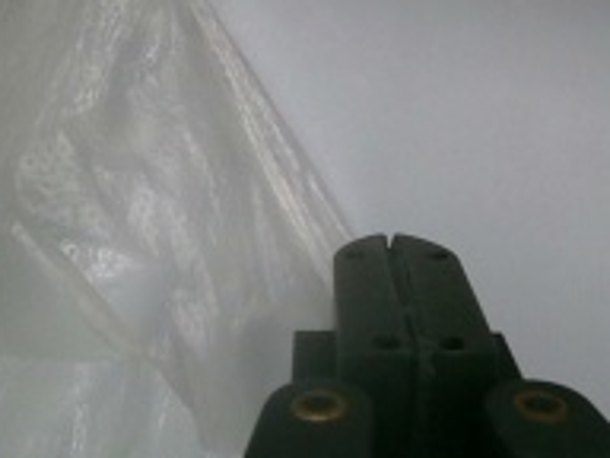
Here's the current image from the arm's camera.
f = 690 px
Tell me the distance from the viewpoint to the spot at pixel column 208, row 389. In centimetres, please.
10.2 cm
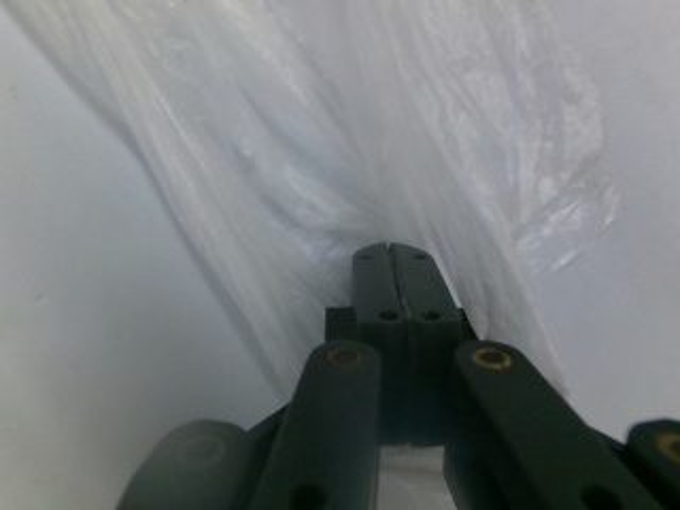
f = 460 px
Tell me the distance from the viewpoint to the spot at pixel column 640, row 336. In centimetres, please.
14.2 cm
